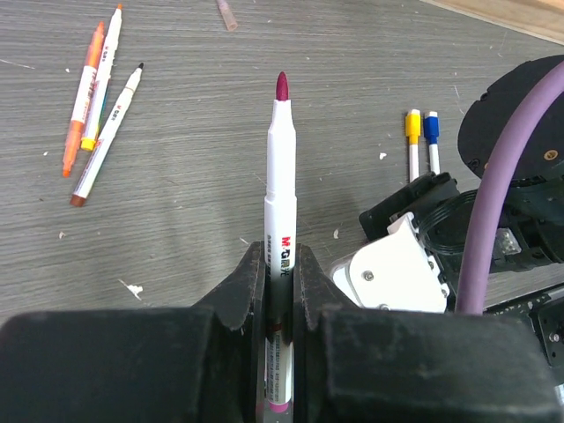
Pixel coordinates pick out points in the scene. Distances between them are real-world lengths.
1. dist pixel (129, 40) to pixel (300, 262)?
~28.6 centimetres
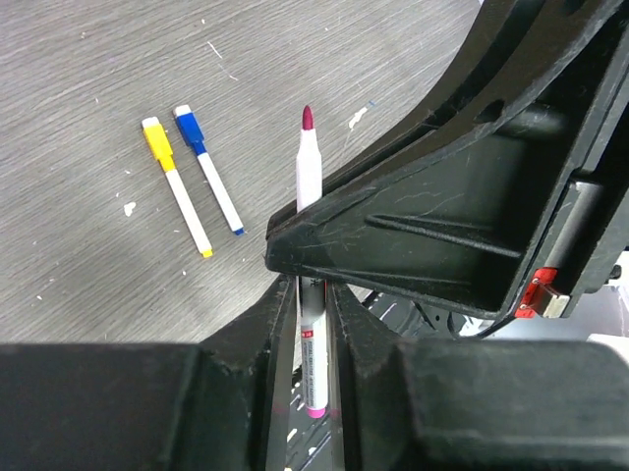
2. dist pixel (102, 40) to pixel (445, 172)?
~28.9 centimetres
